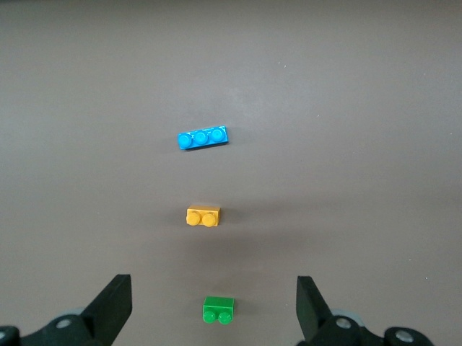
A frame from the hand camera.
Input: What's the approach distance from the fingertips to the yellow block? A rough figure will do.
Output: 15 in.
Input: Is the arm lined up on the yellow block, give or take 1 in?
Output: No.
